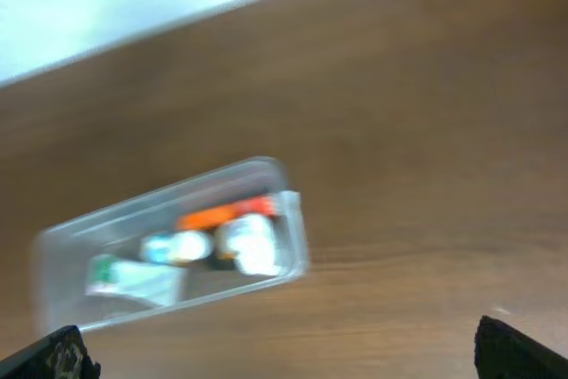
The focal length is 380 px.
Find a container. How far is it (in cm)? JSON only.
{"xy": [107, 231], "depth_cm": 50.7}
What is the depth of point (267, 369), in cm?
44.5
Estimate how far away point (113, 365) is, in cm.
50.7
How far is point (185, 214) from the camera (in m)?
0.499
